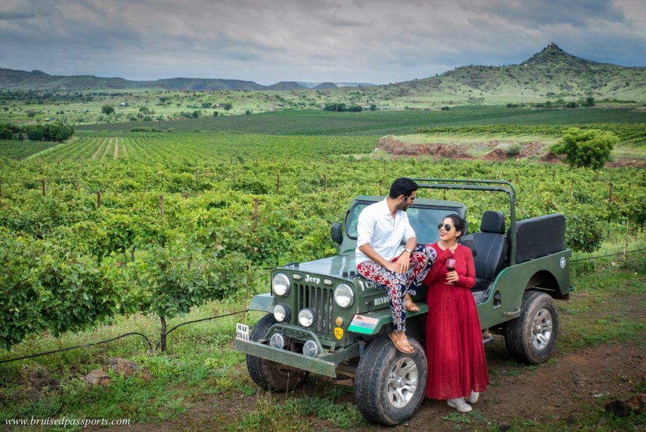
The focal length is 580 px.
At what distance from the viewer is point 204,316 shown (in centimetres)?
1052

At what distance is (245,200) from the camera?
22672mm

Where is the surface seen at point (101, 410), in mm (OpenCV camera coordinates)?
(-2324, 2045, 6098)

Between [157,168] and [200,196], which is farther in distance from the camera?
[157,168]

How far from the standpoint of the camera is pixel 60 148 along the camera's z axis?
218ft

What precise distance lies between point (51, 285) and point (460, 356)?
5242 millimetres

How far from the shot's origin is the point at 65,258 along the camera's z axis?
8555 mm

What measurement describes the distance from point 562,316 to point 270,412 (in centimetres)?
588

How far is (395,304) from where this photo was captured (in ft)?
18.5

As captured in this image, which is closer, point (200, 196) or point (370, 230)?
point (370, 230)

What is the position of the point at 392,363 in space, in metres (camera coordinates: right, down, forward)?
(0.68, 1.44, 5.66)

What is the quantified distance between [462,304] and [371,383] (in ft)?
4.25

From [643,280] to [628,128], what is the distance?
230 feet

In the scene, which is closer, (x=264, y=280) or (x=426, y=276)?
(x=426, y=276)

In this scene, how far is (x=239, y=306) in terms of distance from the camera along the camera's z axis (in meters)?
11.1

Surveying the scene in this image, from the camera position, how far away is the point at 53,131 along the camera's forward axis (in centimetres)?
7362

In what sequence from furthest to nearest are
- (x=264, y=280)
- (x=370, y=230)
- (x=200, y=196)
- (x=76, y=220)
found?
(x=200, y=196) → (x=76, y=220) → (x=264, y=280) → (x=370, y=230)

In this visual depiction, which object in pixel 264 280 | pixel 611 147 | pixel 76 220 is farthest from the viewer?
pixel 611 147

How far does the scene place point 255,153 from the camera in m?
71.1

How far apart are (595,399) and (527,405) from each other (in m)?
0.80

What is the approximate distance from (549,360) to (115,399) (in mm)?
5468

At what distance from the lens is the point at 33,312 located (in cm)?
714

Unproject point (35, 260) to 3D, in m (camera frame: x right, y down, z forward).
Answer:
(-3.86, 0.60, 7.78)
